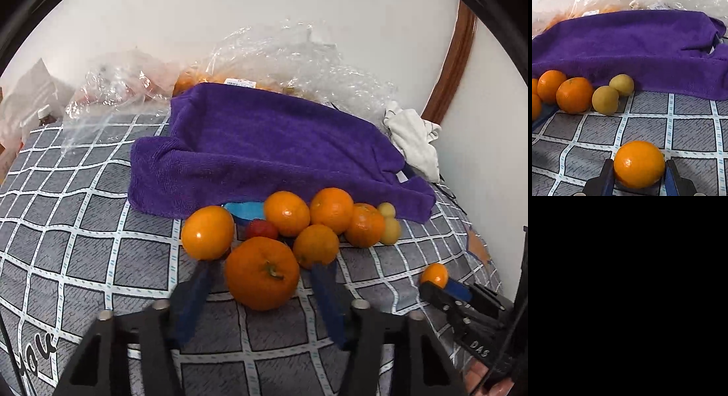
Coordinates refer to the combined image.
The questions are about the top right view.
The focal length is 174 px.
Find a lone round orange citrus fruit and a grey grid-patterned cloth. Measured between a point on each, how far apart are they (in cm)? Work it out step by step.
Lone round orange citrus fruit: at (639, 164), depth: about 10.1 cm
Grey grid-patterned cloth: at (720, 131), depth: about 13.9 cm
Offset across the image: about 7.2 cm
Depth offset = 13.9 - 10.1 = 3.8 cm
Distance = sqrt(offset across the image^2 + depth offset^2) = sqrt(7.2^2 + 3.8^2) = 8.1 cm
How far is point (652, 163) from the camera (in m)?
0.10
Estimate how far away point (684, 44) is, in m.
0.24
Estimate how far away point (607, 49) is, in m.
0.26
